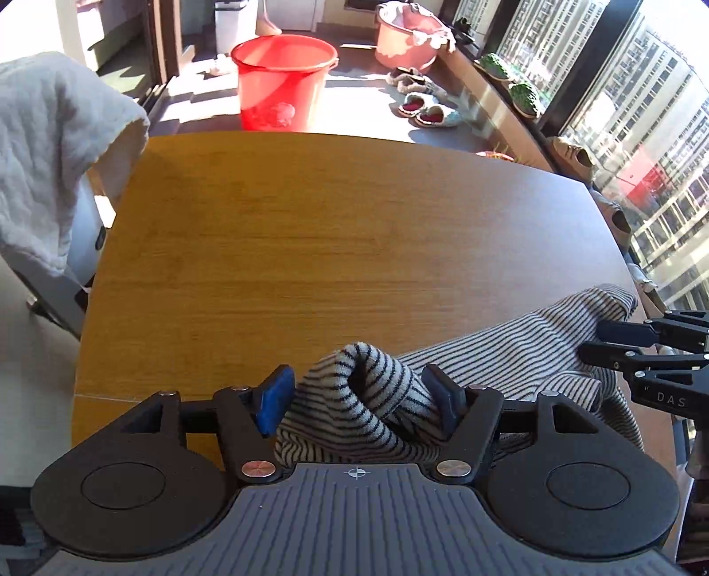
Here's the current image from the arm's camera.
Question: distance camera point 376,122
(Unit: mm) No need to be exact. Don't use digits.
Answer: one thousand one hundred ninety-four millimetres

Question: Camera-to-red bucket at 284,80 range? (Unit: mm) No need to be exact. Don't use digits.
Answer: seven hundred eighty millimetres

Question: what is distance of the garment at 368,390 to the camera
(Unit: mm) No need to be exact. Don't use digits.
Answer: one hundred twenty-two millimetres

Question: farther from camera: point 395,104 or point 478,198?
Answer: point 395,104

